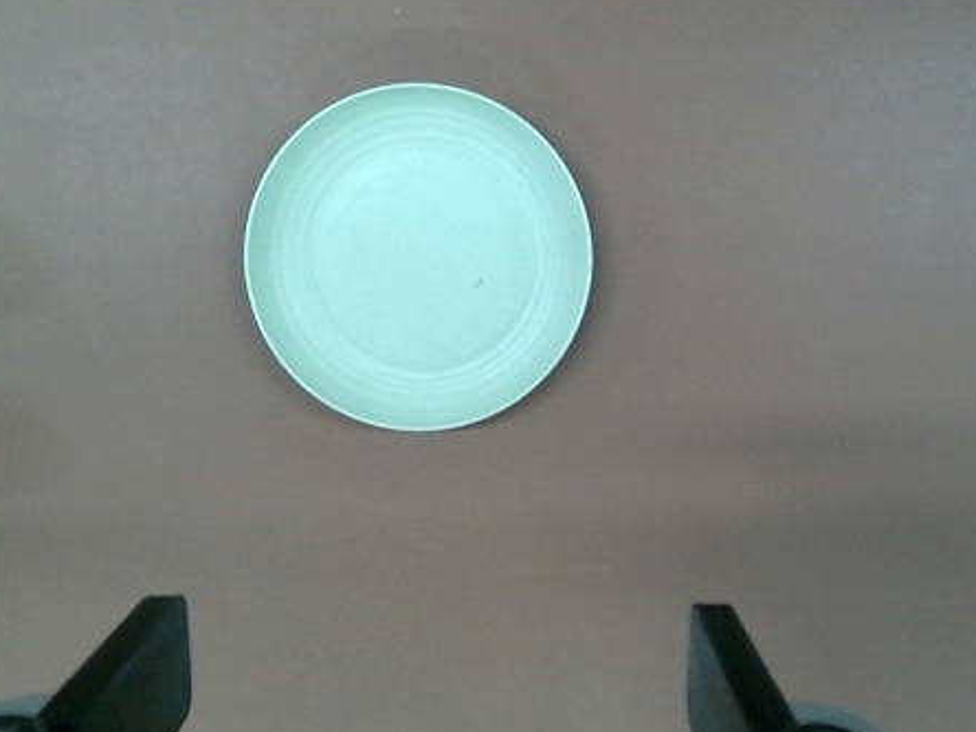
The real width of the plate is roughly twenty-three centimetres.
